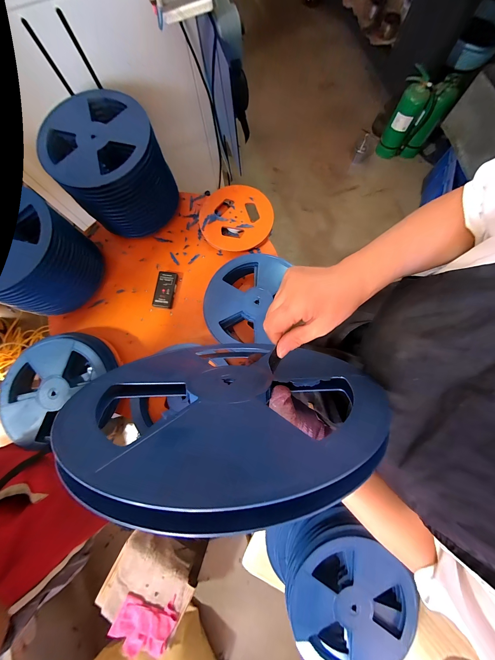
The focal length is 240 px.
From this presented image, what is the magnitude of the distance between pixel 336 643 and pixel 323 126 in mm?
2265

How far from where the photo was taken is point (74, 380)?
2.364 ft

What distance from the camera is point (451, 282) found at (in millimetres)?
230

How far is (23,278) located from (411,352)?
2.945 ft

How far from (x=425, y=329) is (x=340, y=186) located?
1496mm

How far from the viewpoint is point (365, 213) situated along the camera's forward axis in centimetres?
139.9

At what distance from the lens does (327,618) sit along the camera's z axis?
23.86 inches

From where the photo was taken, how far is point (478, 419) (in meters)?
0.182

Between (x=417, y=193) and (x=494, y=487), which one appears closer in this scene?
(x=494, y=487)

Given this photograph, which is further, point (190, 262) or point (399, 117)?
point (399, 117)

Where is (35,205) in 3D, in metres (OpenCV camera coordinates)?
(-0.564, -0.330, 0.641)

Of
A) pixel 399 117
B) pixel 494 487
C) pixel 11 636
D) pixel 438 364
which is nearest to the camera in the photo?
pixel 494 487

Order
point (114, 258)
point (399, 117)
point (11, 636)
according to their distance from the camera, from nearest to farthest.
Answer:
point (11, 636)
point (114, 258)
point (399, 117)

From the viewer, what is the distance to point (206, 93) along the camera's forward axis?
856 mm

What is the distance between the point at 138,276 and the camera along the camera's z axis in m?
0.886

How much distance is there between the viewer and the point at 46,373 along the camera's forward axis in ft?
2.307

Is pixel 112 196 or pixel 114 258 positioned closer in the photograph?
pixel 112 196

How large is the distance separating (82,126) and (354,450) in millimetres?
996

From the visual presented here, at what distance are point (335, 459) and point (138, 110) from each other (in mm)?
964

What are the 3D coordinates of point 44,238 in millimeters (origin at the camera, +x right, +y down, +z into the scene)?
(-559, -253, 662)

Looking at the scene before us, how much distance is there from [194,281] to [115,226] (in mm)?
329

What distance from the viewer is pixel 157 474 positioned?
153 millimetres

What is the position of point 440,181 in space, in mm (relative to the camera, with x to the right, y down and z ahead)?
(950, -733, 1188)
